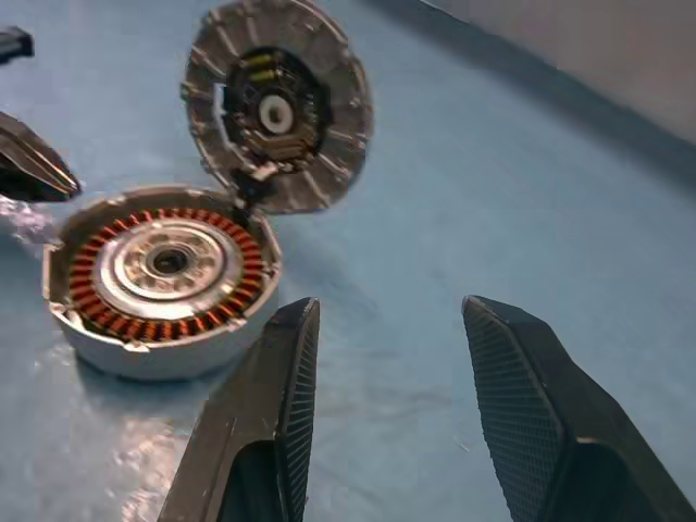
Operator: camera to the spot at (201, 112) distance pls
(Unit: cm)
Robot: It's about 20.0 cm away.
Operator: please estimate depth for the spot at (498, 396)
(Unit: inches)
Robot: Roughly 3.2 in from the viewpoint.
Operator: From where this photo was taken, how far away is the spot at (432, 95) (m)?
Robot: Somewhere near 0.451 m.
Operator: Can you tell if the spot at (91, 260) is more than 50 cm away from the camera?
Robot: no
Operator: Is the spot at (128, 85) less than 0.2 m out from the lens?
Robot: no
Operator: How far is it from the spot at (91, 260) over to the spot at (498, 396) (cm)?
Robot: About 17.1 cm.
